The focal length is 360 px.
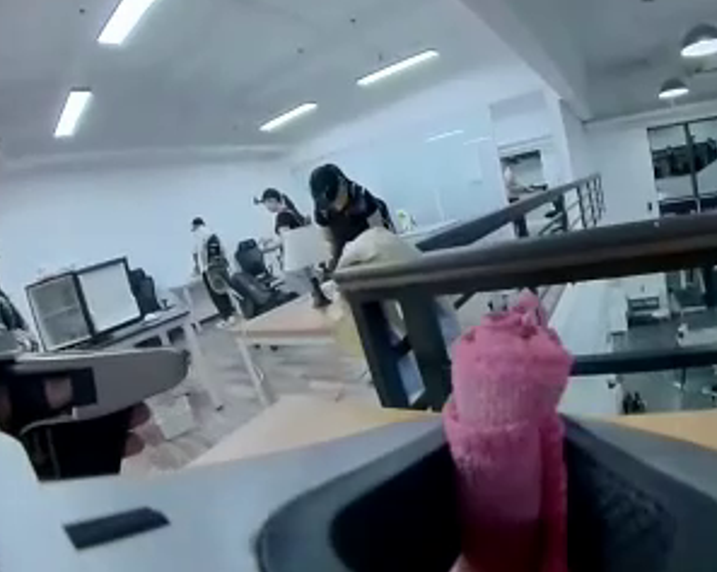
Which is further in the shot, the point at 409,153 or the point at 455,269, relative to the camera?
the point at 409,153

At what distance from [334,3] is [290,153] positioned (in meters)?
3.322

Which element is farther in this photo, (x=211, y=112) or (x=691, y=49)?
(x=211, y=112)

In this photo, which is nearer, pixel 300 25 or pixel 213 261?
pixel 300 25

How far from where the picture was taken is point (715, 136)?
3571mm

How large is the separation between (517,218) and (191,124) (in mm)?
5855

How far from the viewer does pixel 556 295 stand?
2390mm

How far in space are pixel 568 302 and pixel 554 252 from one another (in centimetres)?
233.4

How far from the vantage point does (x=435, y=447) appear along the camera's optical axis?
8.9 centimetres

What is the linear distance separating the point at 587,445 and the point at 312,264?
5.408 ft

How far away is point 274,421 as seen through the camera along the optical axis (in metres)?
0.800

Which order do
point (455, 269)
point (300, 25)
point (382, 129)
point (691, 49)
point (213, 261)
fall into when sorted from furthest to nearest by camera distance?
point (382, 129), point (213, 261), point (300, 25), point (691, 49), point (455, 269)

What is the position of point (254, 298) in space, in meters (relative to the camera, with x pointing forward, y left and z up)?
(4.119, 1.109, -0.135)

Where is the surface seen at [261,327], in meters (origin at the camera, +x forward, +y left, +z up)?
(1.714, 0.430, -0.182)

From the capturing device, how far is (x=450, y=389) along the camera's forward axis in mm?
761

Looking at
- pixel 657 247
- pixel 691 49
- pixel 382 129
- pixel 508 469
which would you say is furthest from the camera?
pixel 382 129

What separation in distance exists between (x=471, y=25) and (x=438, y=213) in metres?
3.007

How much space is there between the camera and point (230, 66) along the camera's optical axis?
505.6 centimetres

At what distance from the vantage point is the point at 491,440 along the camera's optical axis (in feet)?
0.272

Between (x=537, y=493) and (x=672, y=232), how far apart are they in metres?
0.505

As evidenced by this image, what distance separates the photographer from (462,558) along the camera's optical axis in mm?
95

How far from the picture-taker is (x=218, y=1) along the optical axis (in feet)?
11.562

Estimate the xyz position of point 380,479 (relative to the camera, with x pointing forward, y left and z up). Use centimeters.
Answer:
(7.7, -0.3, -4.1)
